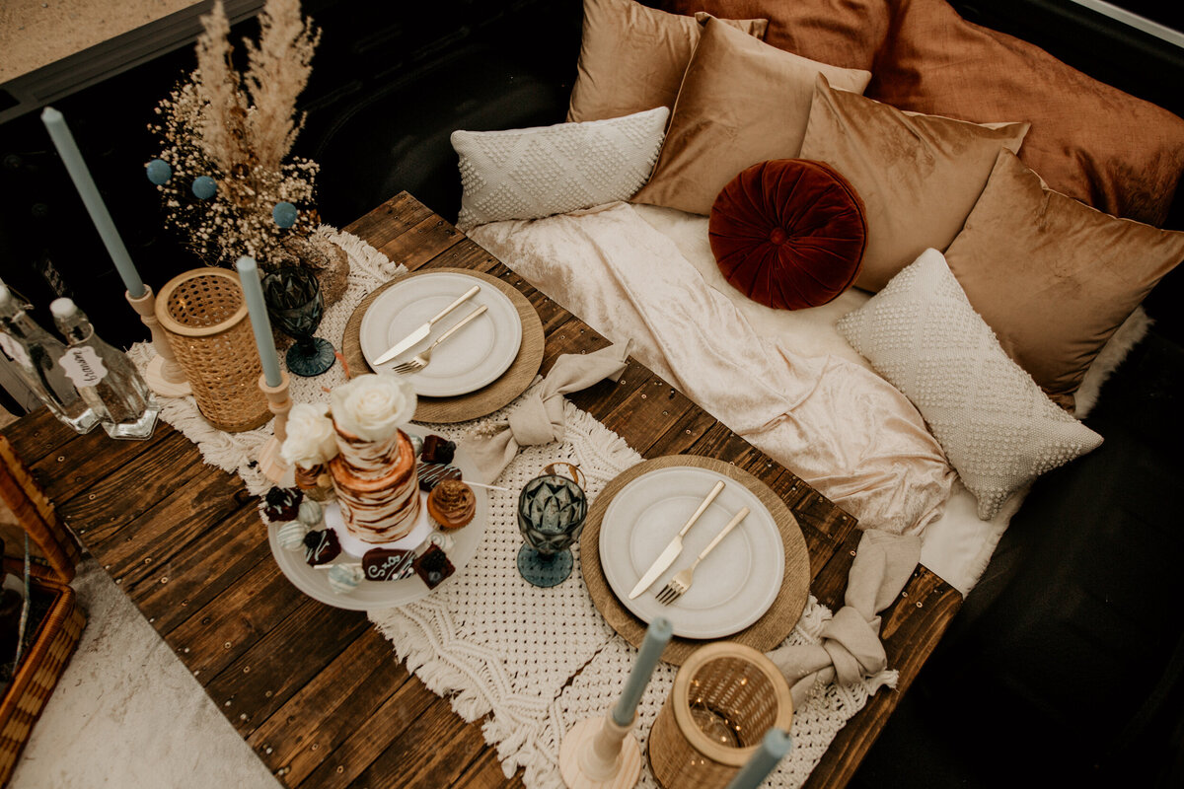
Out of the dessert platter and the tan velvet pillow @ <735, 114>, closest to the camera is the dessert platter.
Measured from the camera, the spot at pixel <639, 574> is 110 cm away.
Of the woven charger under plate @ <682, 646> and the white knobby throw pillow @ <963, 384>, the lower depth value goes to the woven charger under plate.
